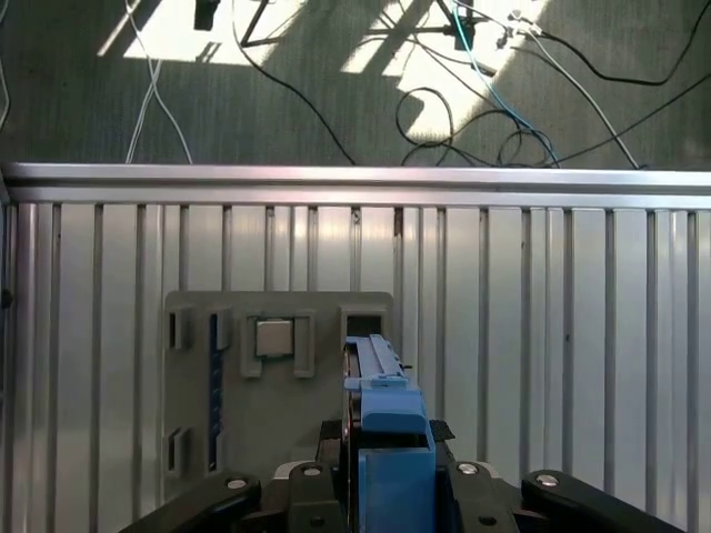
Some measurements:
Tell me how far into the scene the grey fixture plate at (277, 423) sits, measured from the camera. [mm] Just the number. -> 396
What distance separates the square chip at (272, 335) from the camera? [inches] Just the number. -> 15.3
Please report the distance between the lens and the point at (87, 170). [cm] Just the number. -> 40.8
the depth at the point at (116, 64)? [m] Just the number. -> 1.254
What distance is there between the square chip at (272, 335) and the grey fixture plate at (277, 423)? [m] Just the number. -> 0.081
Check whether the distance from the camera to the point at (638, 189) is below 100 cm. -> Yep
